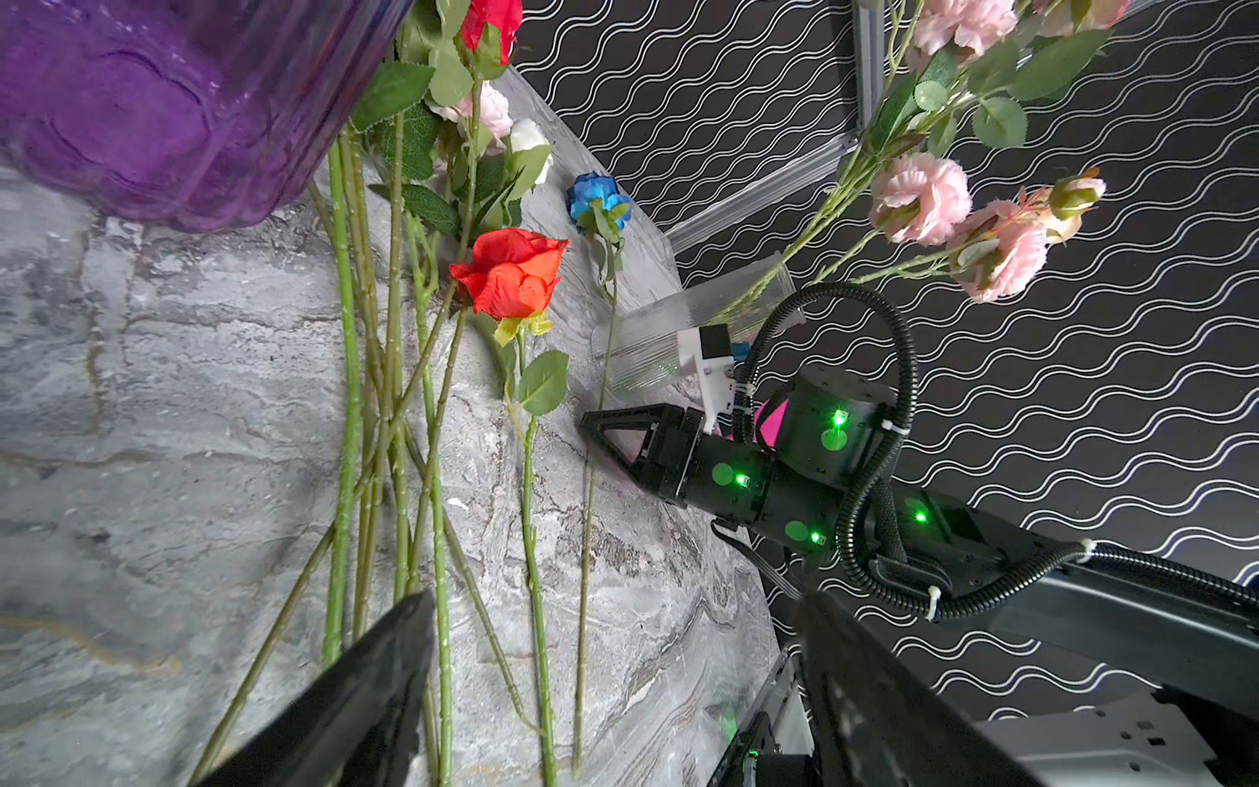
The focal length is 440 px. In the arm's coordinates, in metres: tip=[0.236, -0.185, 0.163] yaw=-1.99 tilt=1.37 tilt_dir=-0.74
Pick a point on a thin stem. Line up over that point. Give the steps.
Thin stem: pixel (220, 733)
Where the gripper would land: (248, 690)
Gap right in the image ≈ -0.004 m
Gap up in the image ≈ -0.011 m
Image right, in the arm's axes = (cos(yaw), sin(yaw)) = (cos(-1.99), sin(-1.99)) = (-0.407, -0.913)
Image up, in the arm's axes = (-sin(yaw), cos(yaw)) = (0.913, -0.407)
Move = gap right * image right + gap up * image up = -0.004 * (-0.407, -0.913) + (-0.011) * (0.913, -0.407) = (-0.008, 0.008) m
Target = tip + move = (0.236, -0.185) + (-0.008, 0.008) = (0.228, -0.177) m
Distance to move = sqrt((-0.008)^2 + 0.008^2) = 0.011 m
Lined up before the move (within 0.02 m)? 0.011 < 0.02, so yes
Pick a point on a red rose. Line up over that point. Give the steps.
Red rose: pixel (509, 280)
Where the gripper would land: (248, 690)
Gap right in the image ≈ 0.018 m
Gap up in the image ≈ 0.190 m
Image right, in the arm's axes = (cos(yaw), sin(yaw)) = (cos(-1.99), sin(-1.99)) = (-0.407, -0.913)
Image up, in the arm's axes = (-sin(yaw), cos(yaw)) = (0.913, -0.407)
Move = gap right * image right + gap up * image up = 0.018 * (-0.407, -0.913) + 0.190 * (0.913, -0.407) = (0.166, -0.094) m
Target = tip + move = (0.236, -0.185) + (0.166, -0.094) = (0.402, -0.279) m
Distance to move = sqrt(0.166^2 + (-0.094)^2) = 0.191 m
Lined up before the move (within 0.02 m)? 0.191 >= 0.02, so no
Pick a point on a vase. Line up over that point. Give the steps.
Vase: pixel (177, 107)
Where the gripper would land: (248, 690)
Gap right in the image ≈ -0.117 m
Gap up in the image ≈ 0.126 m
Image right, in the arm's axes = (cos(yaw), sin(yaw)) = (cos(-1.99), sin(-1.99)) = (-0.407, -0.913)
Image up, in the arm's axes = (-sin(yaw), cos(yaw)) = (0.913, -0.407)
Move = gap right * image right + gap up * image up = -0.117 * (-0.407, -0.913) + 0.126 * (0.913, -0.407) = (0.163, 0.056) m
Target = tip + move = (0.236, -0.185) + (0.163, 0.056) = (0.399, -0.129) m
Distance to move = sqrt(0.163^2 + 0.056^2) = 0.172 m
Lined up before the move (within 0.02 m)? 0.172 >= 0.02, so no
